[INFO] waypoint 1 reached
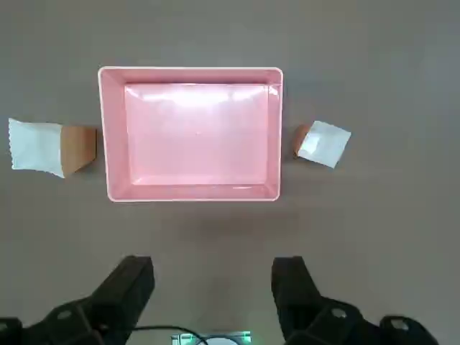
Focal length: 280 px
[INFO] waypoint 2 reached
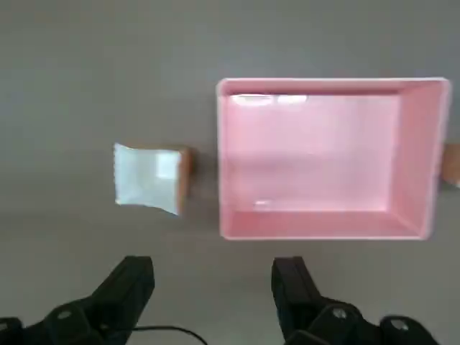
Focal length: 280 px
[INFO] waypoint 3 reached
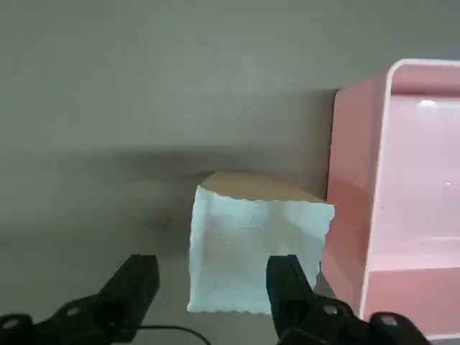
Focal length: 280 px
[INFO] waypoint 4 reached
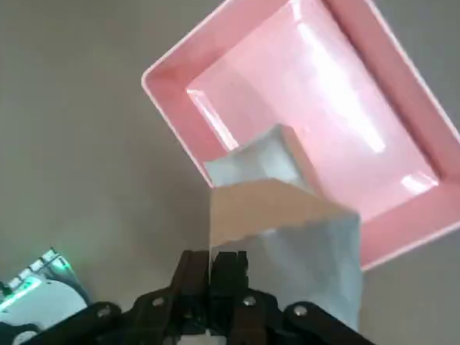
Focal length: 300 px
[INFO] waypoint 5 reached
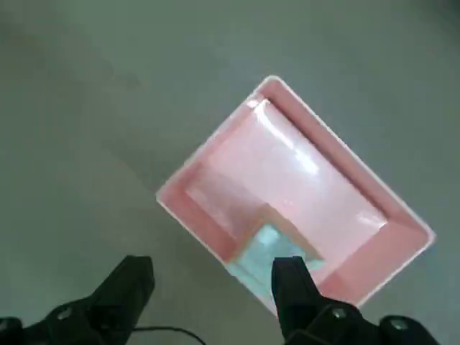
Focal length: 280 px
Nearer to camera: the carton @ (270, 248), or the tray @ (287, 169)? the carton
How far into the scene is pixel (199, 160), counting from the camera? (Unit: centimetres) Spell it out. forty-four centimetres
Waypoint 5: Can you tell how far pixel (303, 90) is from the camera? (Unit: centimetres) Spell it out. forty-seven centimetres
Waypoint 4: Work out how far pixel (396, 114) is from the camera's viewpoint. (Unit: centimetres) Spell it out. thirty-eight centimetres
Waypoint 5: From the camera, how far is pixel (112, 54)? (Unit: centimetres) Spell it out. forty-eight centimetres
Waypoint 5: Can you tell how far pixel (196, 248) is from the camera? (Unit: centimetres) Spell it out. fifty centimetres
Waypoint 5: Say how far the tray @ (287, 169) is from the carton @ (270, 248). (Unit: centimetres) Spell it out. sixteen centimetres
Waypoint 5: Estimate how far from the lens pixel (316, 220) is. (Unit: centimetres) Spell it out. forty-nine centimetres
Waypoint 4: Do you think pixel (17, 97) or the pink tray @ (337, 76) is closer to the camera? the pink tray @ (337, 76)
